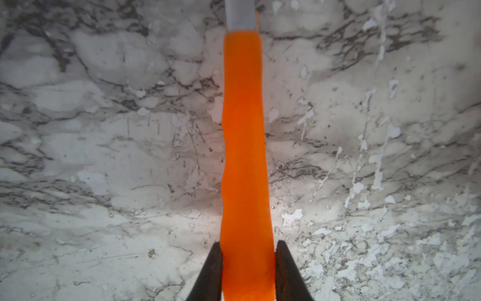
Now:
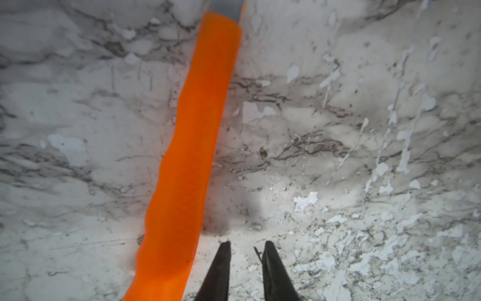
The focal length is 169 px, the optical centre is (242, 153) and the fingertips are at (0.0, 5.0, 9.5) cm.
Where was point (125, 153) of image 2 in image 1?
[138, 183]
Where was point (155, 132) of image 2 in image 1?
[162, 166]
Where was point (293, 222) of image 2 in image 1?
[283, 235]
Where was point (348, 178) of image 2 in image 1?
[329, 196]
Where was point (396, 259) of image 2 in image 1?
[380, 266]
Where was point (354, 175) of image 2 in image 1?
[333, 194]
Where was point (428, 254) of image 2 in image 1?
[410, 261]
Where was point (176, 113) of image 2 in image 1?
[179, 150]
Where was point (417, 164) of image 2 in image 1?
[390, 183]
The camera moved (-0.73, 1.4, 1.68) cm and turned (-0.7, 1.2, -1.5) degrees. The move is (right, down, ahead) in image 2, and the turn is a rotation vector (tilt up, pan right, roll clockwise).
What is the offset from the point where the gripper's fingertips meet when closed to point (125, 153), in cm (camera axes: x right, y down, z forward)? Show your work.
In image 1: (138, 183)
Lens distortion: small
With the camera's turn undone = (138, 183) rotated by (0.7, -1.2, 1.5) degrees = (133, 178)
Shift in y = 178 - 153 = 25 px
Pixels from centre = 178 - 153 = 25 px
Depth = (focal length * move down - pixels from centre * move ahead) / shift = (169 * 1.4 - 25 * 1.68) / 25 = (236.6 - 42) / 25 = 194.6 / 25 = 7.8 cm
Right of the camera = (x - centre x) * depth / focal length = (125 - 242) * 7.8 / 169 = -5.4 cm
Down from the camera = (y - centre y) * depth / focal length = (153 - 153) * 7.8 / 169 = 0.0 cm
Offset = (right, down, depth) - fingertips = (-5.4, 0.0, 7.8) - (0.0, 5.0, 9.5) = (-5.4, -5.0, -1.7) cm
Between the fingers? no
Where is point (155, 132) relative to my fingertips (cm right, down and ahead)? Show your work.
In image 1: (162, 166)
Lens distortion: small, but non-square pixels can throw off triangulation
Depth ≈ 8.1 cm
Right of the camera = (x - centre x) * depth / focal length = (155 - 242) * 8.1 / 169 = -4.2 cm
Down from the camera = (y - centre y) * depth / focal length = (132 - 153) * 8.1 / 169 = -1.0 cm
Offset = (right, down, depth) - fingertips = (-4.2, -1.0, 8.1) - (0.0, 5.0, 9.5) = (-4.2, -6.0, -1.4) cm
Between the fingers? no
